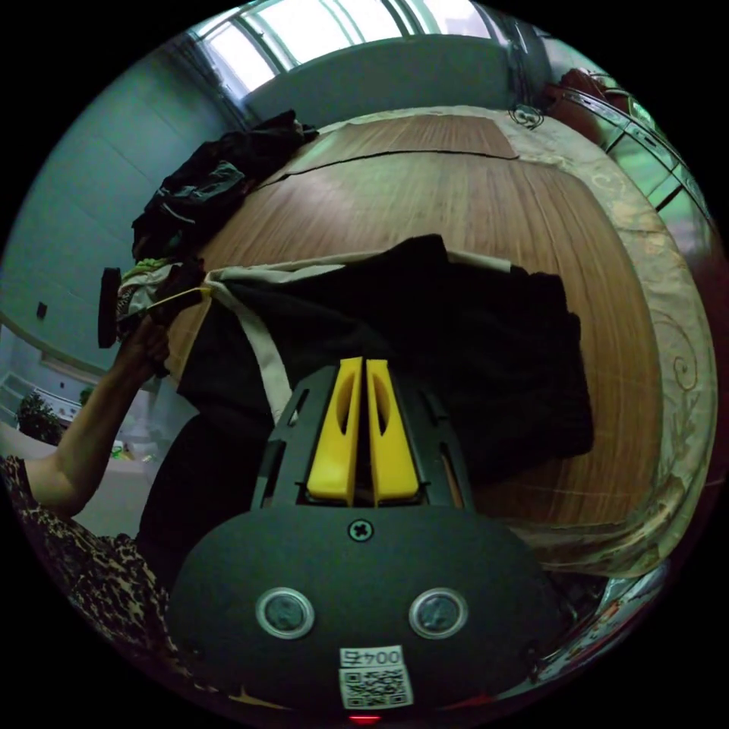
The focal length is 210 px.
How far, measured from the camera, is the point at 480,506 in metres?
0.156

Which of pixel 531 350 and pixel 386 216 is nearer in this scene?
pixel 531 350

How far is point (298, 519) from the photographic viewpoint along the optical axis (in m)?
0.045

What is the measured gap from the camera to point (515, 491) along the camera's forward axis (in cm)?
14.9

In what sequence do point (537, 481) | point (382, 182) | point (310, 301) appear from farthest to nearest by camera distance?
point (382, 182)
point (310, 301)
point (537, 481)

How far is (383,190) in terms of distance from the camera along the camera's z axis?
13.12 inches

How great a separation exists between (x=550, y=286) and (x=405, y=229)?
22.7 centimetres

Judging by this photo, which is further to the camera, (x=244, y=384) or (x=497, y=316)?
(x=244, y=384)

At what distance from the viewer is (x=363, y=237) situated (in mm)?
302

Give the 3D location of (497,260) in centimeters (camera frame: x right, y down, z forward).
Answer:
(12.4, -10.5, 16.4)

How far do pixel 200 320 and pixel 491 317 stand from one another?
541 mm

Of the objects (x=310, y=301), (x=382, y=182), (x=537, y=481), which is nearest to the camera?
(x=537, y=481)

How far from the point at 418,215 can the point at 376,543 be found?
1.283ft

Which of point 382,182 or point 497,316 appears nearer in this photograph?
point 497,316

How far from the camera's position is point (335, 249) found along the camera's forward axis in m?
0.311

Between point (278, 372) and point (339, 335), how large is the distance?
8.8cm

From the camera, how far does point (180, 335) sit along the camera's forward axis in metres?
0.398

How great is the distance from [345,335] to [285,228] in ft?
1.141

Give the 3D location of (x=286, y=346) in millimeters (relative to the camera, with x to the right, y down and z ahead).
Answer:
(-102, -30, 255)

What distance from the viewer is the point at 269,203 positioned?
471 mm

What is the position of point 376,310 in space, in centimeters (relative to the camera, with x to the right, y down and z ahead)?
(1.0, -6.6, 22.7)

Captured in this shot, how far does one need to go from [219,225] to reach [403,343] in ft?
2.743

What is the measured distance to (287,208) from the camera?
42.1 cm
